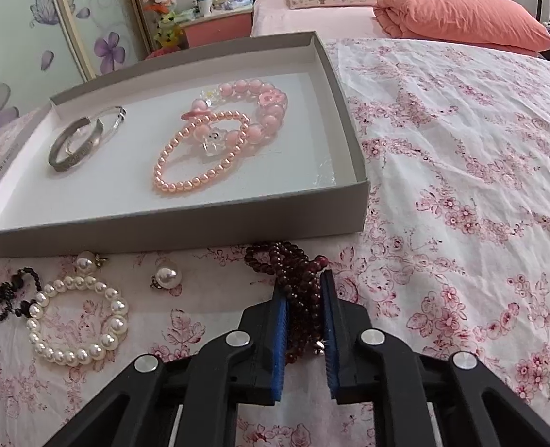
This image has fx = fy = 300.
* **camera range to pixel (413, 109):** 20 cm
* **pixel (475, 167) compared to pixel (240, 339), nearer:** pixel (240, 339)
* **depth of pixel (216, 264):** 15 cm
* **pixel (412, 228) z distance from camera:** 14 cm
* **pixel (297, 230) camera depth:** 14 cm
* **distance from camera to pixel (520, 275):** 11 cm
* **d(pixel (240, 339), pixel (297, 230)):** 7 cm
